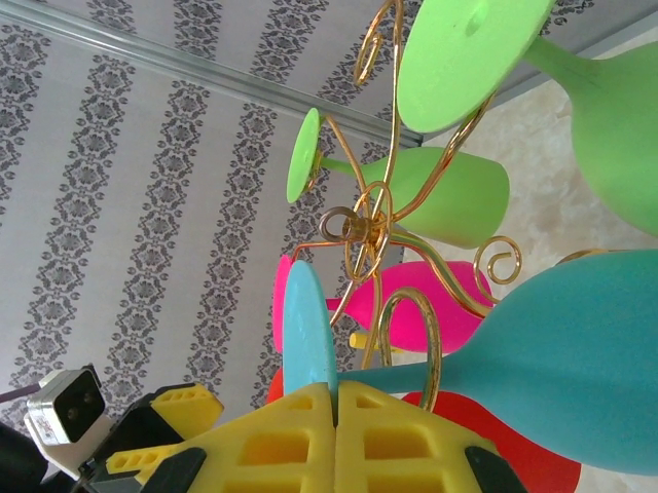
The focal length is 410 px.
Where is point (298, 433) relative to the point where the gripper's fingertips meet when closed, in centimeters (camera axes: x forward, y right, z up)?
(-2.3, -0.6, 0.3)

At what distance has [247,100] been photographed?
803mm

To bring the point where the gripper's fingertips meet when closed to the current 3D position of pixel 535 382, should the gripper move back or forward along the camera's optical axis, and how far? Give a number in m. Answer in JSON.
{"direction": "forward", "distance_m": 0.030}

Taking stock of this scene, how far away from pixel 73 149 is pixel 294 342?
2.426 ft

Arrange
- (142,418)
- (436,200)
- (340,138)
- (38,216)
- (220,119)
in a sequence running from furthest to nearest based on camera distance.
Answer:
(220,119)
(38,216)
(142,418)
(436,200)
(340,138)

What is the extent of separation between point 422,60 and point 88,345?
755 millimetres

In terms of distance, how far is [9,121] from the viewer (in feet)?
2.194

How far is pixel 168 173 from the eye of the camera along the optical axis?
752 mm

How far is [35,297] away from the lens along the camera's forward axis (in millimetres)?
677

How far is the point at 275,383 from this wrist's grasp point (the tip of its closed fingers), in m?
0.150

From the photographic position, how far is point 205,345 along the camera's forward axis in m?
0.770

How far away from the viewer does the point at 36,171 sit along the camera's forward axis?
681mm

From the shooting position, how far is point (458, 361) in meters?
0.135

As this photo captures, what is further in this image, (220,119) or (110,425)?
(220,119)

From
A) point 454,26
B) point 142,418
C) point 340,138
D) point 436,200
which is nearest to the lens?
point 454,26

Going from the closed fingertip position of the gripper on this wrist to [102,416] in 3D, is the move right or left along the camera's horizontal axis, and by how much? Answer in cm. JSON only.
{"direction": "left", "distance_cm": 18.6}

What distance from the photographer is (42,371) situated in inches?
26.70

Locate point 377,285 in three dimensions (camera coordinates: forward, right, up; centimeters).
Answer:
(22.0, 2.6, -1.9)

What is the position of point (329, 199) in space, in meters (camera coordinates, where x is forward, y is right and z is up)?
(0.861, 0.001, 0.109)

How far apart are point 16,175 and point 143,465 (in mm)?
624

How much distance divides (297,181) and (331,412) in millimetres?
255

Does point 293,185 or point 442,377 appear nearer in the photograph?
point 442,377

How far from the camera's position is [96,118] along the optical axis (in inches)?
28.04

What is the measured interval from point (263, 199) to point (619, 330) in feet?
2.425

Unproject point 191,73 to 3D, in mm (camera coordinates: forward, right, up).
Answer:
(753, -258, 333)

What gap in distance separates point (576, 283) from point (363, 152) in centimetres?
78.8

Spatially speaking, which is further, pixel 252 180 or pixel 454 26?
pixel 252 180
